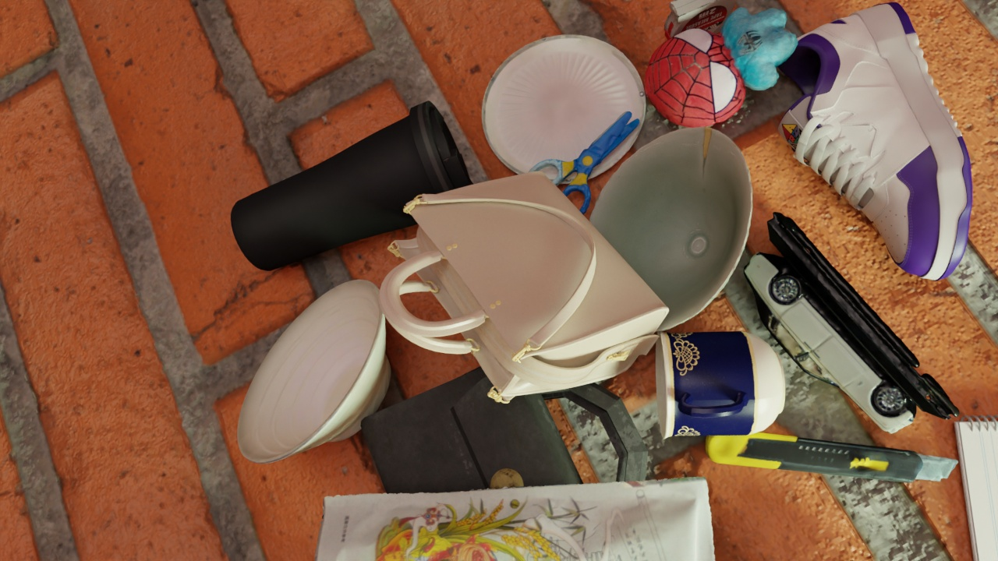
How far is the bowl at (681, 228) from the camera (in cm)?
60.2
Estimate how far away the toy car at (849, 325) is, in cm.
57.0
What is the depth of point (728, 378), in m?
0.51
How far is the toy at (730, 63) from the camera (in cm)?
63.2
